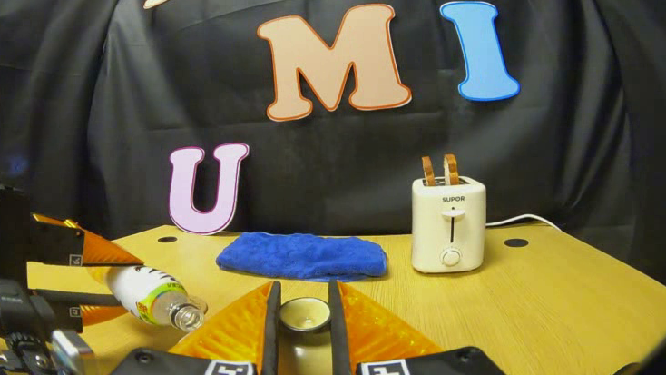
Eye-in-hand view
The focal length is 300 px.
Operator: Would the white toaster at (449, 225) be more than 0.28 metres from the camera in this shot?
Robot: yes
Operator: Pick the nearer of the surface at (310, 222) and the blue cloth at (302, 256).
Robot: the blue cloth at (302, 256)
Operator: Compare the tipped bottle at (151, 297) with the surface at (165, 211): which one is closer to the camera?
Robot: the tipped bottle at (151, 297)
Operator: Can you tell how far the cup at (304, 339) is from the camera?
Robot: 0.110 metres
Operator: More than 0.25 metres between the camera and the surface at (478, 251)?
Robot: yes
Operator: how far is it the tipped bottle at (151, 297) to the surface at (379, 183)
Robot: 0.605 metres
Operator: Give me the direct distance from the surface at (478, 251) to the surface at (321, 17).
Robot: 0.745 metres
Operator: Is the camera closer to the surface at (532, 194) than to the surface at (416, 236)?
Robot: no
